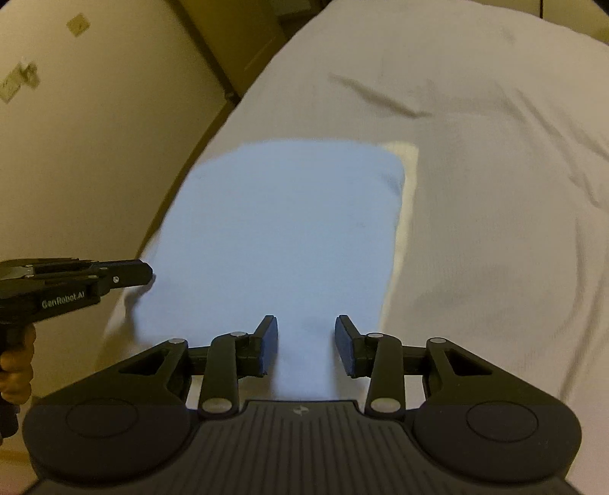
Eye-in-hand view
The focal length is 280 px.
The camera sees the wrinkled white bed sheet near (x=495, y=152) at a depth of 27.0 cm.
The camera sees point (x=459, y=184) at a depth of 27.2 cm.
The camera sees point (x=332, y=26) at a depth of 50.2 cm.
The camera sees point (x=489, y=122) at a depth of 28.5 cm.
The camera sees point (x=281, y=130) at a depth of 38.3 cm.
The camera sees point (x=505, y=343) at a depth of 20.1 cm.
